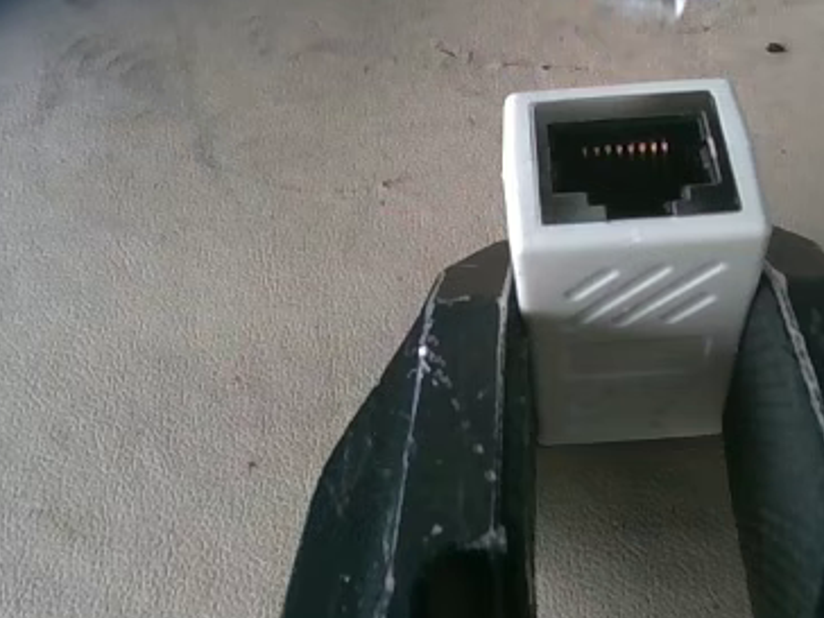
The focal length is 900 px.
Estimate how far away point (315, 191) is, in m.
0.110
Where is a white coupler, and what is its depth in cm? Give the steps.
Location: (630, 272)
Endpoints: (511, 271), (767, 253)
Apparent span = sqrt((767 - 511)^2 + (271 - 253)^2) = 257 px
Actual span ≈ 2.0 cm
Depth = focal length * actual span / apparent span = 900 * 2.0 / 257 = 7.0 cm
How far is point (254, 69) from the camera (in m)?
0.121
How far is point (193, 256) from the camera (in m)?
0.106
